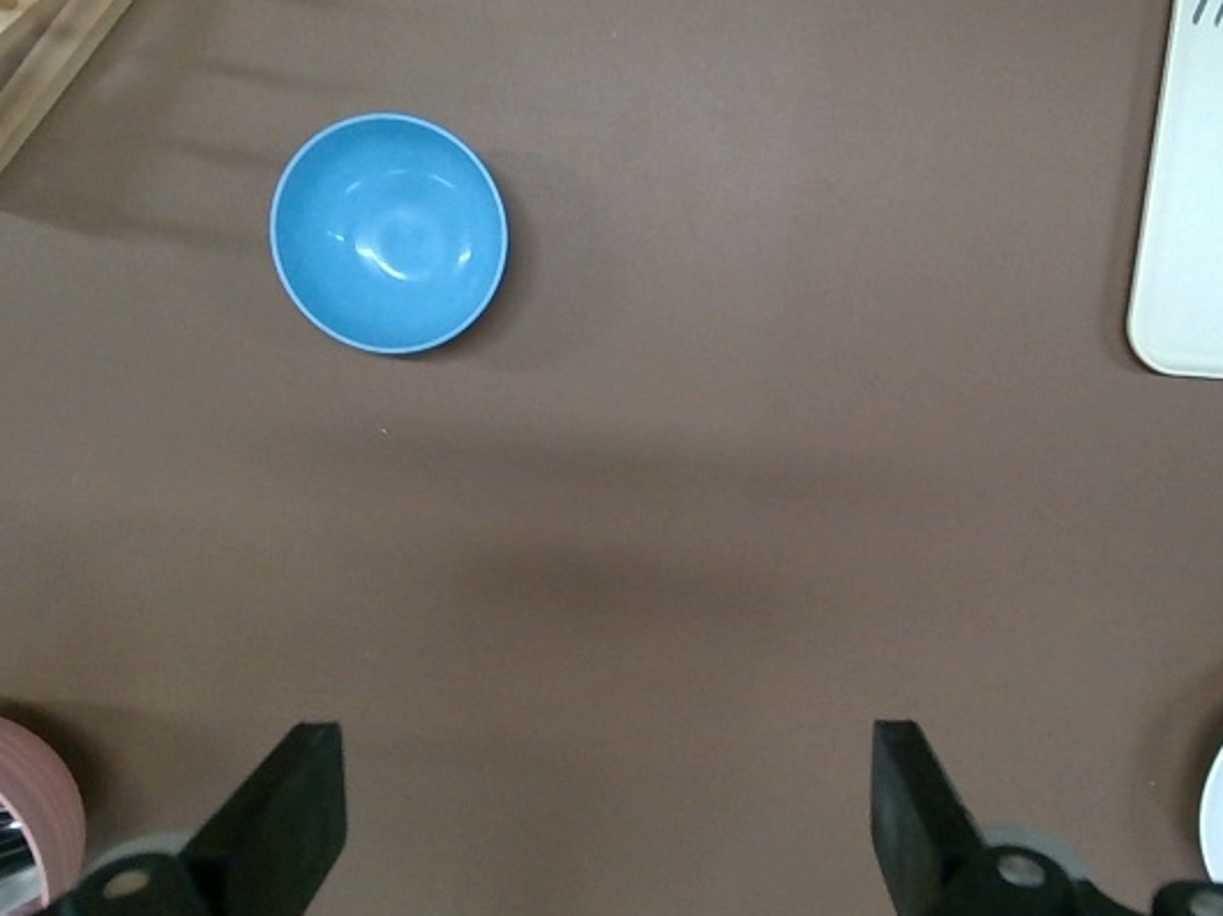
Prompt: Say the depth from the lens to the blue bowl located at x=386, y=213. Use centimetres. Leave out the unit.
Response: 54.2

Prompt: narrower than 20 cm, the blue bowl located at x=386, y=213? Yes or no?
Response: yes

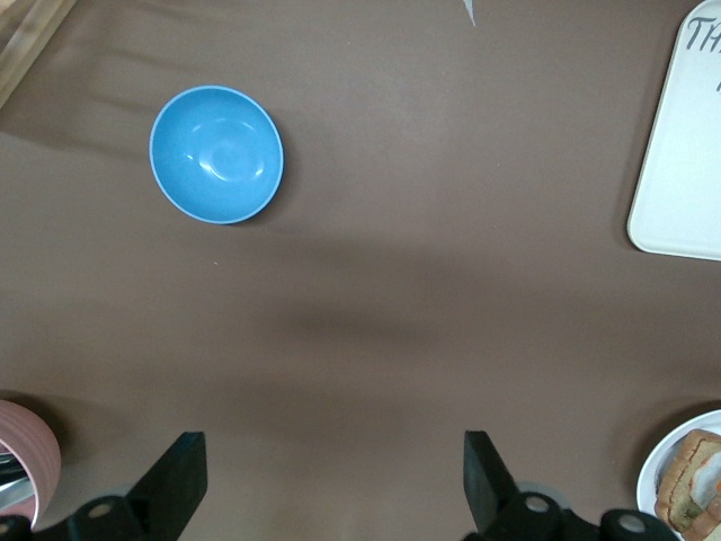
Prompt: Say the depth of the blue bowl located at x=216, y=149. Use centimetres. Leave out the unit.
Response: 47.2

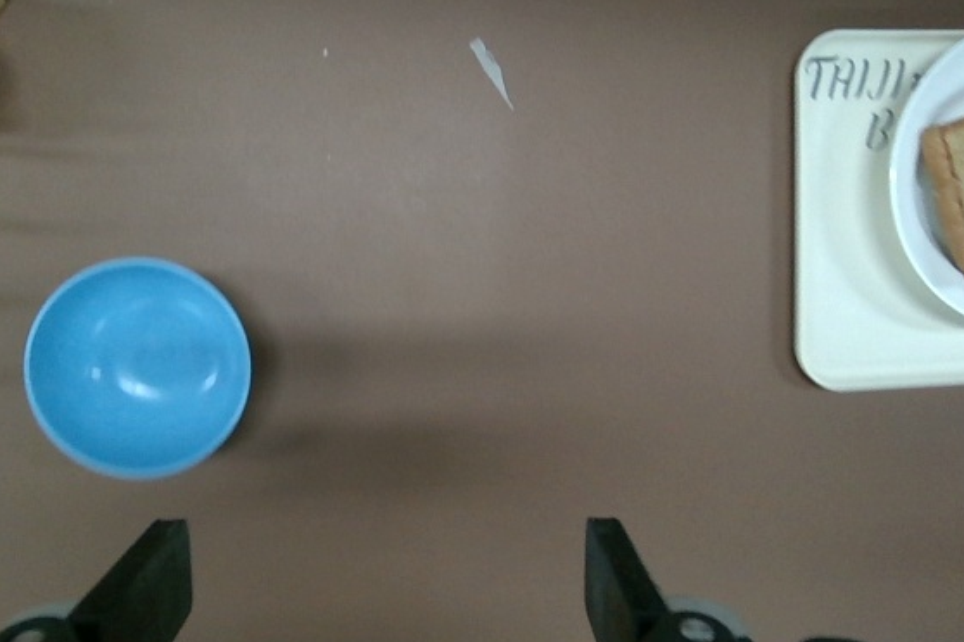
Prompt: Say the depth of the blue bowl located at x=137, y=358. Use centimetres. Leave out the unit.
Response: 44.5

